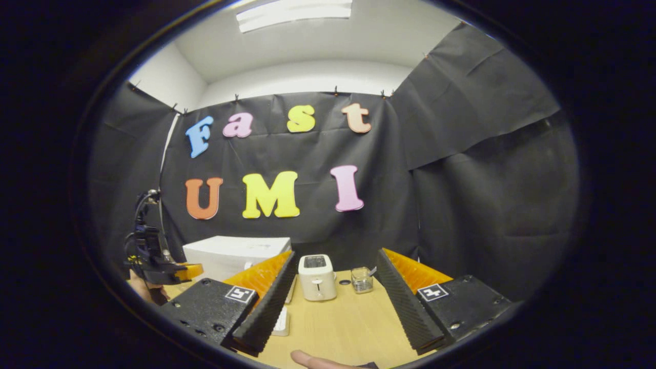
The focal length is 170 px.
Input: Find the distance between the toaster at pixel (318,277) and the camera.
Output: The z-distance from the camera to the toaster at pixel (318,277) is 500 mm.
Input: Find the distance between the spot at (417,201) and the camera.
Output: The z-distance from the camera to the spot at (417,201) is 956 mm.
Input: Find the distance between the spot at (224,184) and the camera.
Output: The z-distance from the camera to the spot at (224,184) is 909 mm.
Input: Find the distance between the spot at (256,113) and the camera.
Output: The z-distance from the camera to the spot at (256,113) is 1020 mm.
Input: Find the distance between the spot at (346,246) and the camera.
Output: The z-distance from the camera to the spot at (346,246) is 911 mm.
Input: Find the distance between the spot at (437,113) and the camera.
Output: The z-distance from the camera to the spot at (437,113) is 677 mm.
